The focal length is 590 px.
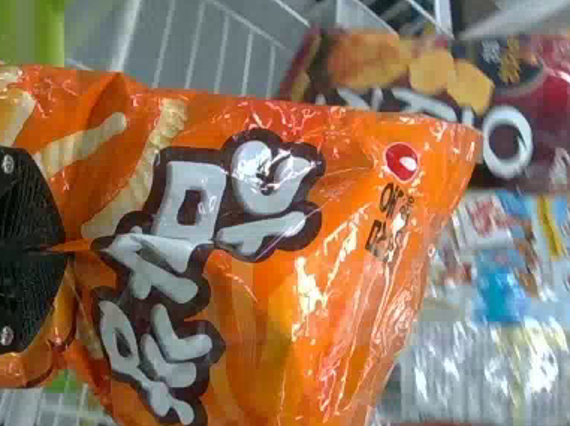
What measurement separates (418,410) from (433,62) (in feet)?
0.788

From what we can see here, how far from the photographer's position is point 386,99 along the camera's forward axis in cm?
42.1

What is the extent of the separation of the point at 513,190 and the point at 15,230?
0.302 meters

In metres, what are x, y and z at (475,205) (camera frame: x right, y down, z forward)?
(0.114, -0.004, 0.359)

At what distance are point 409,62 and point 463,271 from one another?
0.540 feet

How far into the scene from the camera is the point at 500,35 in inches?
17.35

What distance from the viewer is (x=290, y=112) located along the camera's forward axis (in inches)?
7.76

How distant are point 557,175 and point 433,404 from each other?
0.179 m

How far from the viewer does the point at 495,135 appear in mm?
405

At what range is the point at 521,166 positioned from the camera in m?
0.400

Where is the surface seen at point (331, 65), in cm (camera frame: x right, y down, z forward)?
(3.4, -10.9, 44.2)

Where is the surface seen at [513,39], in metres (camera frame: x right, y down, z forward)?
(0.165, -0.125, 0.438)

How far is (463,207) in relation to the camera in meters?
0.360

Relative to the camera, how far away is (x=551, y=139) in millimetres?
407

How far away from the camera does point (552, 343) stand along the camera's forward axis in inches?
12.59

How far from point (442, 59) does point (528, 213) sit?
0.451ft

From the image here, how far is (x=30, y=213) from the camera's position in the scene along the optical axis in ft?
0.486
